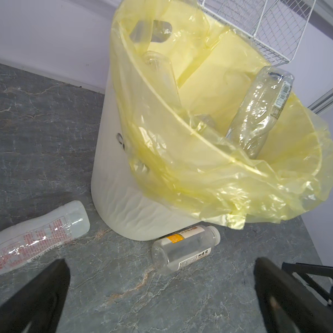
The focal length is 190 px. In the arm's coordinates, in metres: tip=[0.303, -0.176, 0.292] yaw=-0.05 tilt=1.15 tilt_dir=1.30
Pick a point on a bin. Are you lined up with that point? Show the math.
Bin: pixel (118, 202)
Where the gripper would land if lowered vertically: (80, 298)
Offset right in the image: about 0.014 m
Offset up in the image: about 0.105 m
Image right, in the arm's axes = (cos(yaw), sin(yaw)) = (cos(-0.05), sin(-0.05)) = (0.999, -0.050)
Image up, in the arm's axes = (-sin(yaw), cos(yaw)) = (0.050, 0.999)
Move = offset right * image right + offset up * image up = 0.014 * (0.999, -0.050) + 0.105 * (0.050, 0.999) = (0.019, 0.104) m
Goal = tip + move = (0.303, -0.176) + (0.019, 0.104) = (0.322, -0.072) m
Length of the move = sqrt(0.019^2 + 0.104^2) = 0.106 m
Lined up (within 0.02 m)? 0.106 >= 0.02, so no
